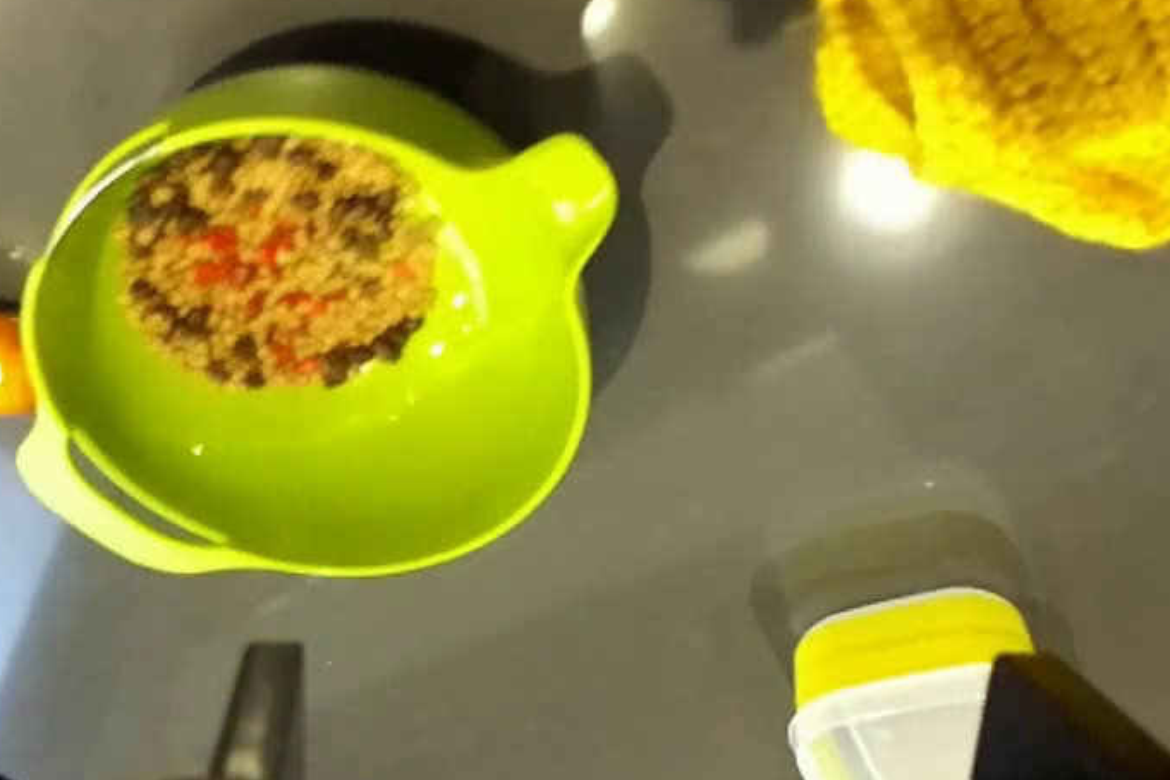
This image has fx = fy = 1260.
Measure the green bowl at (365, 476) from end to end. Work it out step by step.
Actual size: about 17.6 cm
Edge pixels: (28, 288), (588, 367)
Size in the image = sqrt((588 - 28)^2 + (367 - 288)^2) = 566 px
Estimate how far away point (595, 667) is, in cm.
61.8
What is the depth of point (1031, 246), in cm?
43.8
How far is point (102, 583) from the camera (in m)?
0.615
